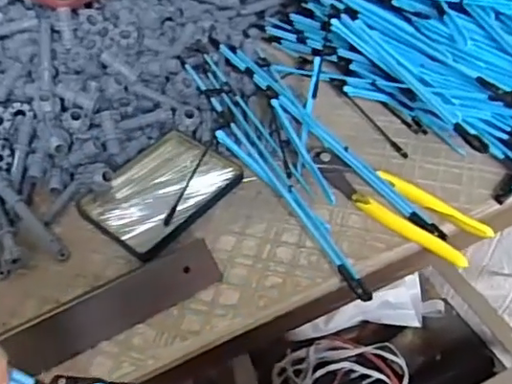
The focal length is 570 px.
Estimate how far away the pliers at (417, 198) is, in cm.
47.9
